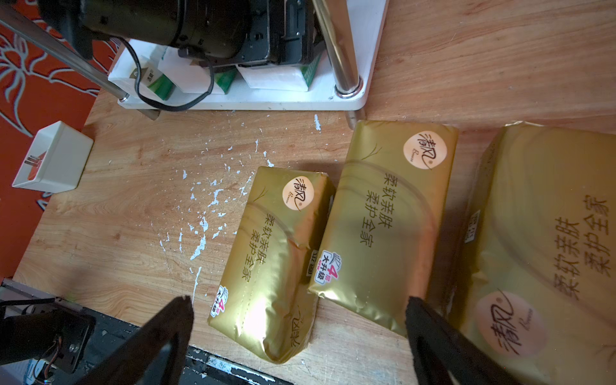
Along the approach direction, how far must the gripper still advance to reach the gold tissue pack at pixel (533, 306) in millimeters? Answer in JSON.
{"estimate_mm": 20}
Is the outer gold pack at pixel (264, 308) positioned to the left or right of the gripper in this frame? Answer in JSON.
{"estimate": "left"}
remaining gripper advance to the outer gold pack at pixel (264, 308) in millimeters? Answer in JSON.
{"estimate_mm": 56}
